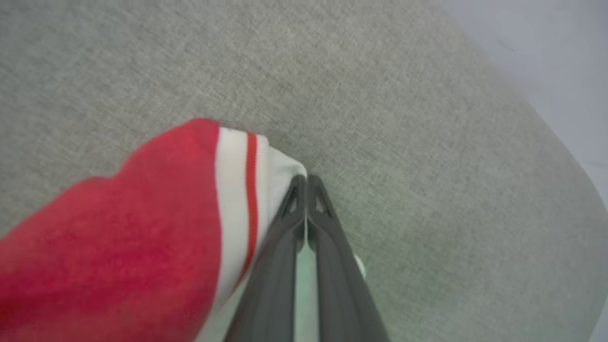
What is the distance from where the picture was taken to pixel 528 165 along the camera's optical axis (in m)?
0.140

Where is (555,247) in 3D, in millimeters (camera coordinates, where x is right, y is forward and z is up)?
(179, 155, -57)

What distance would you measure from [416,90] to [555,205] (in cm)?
14.5

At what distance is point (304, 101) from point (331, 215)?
0.045m

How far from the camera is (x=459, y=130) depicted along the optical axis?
0.386 ft

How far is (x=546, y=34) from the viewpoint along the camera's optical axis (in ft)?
0.745

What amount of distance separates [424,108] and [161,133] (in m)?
0.112

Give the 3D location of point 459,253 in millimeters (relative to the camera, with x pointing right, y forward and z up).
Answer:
(83, 121, -45)

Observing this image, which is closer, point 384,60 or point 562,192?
point 384,60

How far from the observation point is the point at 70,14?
0.218ft

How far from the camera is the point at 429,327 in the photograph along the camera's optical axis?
119mm

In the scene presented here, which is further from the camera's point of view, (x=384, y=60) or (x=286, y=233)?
(x=384, y=60)

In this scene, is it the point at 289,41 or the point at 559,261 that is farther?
the point at 559,261

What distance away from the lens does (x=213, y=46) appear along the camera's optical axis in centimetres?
8.0

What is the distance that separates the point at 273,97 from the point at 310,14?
0.037m

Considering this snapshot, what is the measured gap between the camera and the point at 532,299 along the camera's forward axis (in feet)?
0.492

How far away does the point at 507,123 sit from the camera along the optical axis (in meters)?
0.132

